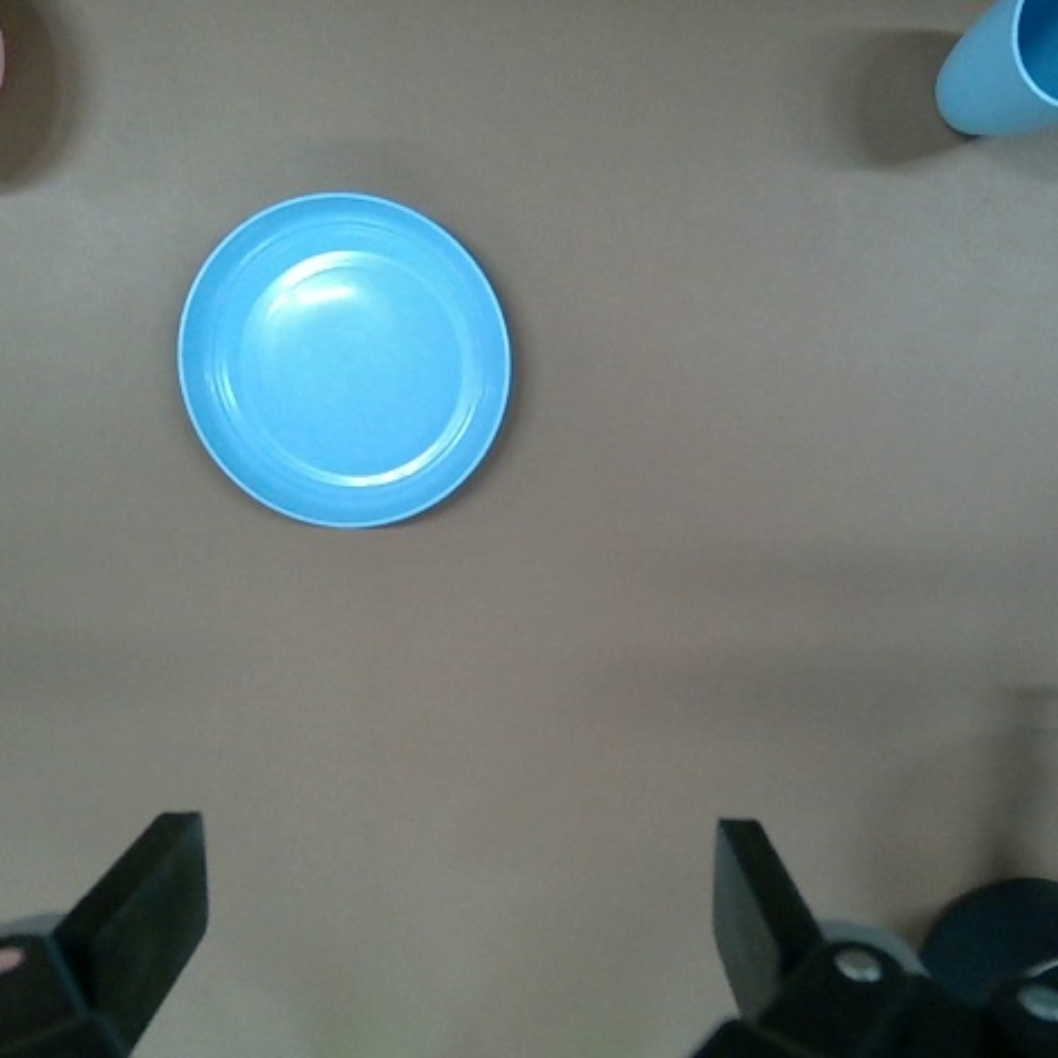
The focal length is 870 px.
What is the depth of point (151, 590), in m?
0.57
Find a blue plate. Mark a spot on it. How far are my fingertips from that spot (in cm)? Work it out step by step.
Where the fingertips would meet: pixel (468, 839), depth ~ 16.4 cm
Blue plate: pixel (344, 346), depth ~ 53.5 cm
Forward = object depth - fingertip depth = 53.5 - 16.4 = 37.1 cm
Right of the fingertips ~ -10.1 cm
Down from the fingertips ~ -16.9 cm
Distance = sqrt(forward**2 + right**2 + down**2) = sqrt(37.1**2 + (-10.1)**2 + (-16.9)**2) = 42.0 cm
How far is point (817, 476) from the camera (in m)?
0.56
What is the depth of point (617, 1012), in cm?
63.9
